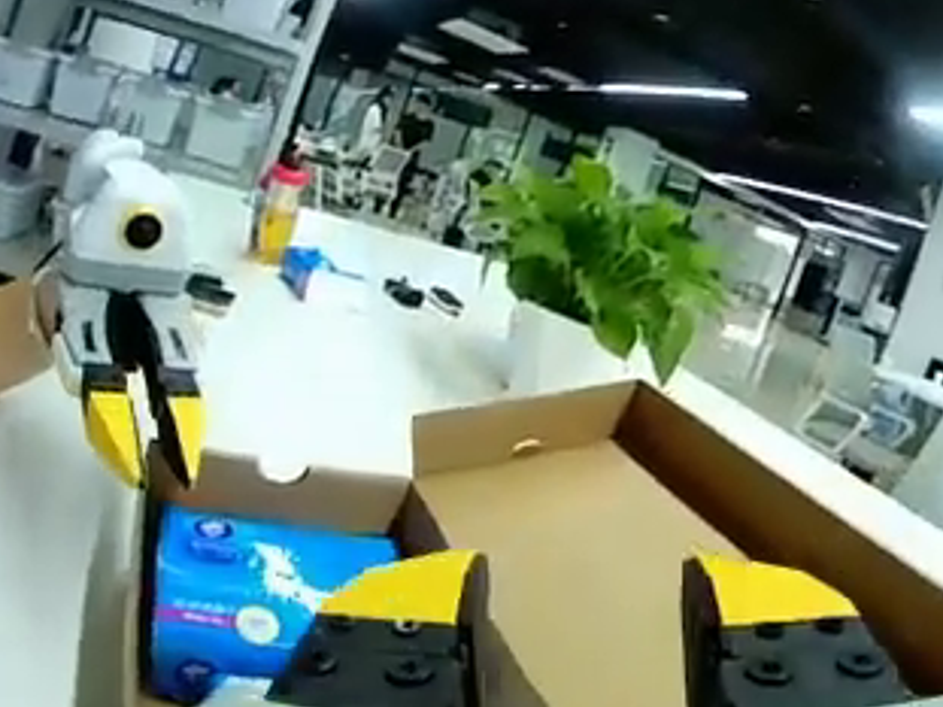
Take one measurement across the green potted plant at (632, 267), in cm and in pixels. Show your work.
Real span ≈ 26.2 cm
Opposite edges: (511, 289), (714, 253)
Span in the image = √((714 - 511)² + (289 - 253)²) = 206 px
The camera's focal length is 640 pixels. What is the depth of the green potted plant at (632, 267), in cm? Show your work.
Distance = focal length · real span / span in the image = 640 · 26.2 / 206 = 81.4 cm
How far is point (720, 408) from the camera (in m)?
1.144
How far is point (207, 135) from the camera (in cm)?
228.2
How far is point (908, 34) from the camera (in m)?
2.959
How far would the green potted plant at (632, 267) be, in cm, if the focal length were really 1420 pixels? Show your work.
Distance = focal length · real span / span in the image = 1420 · 26.2 / 206 = 180.6 cm
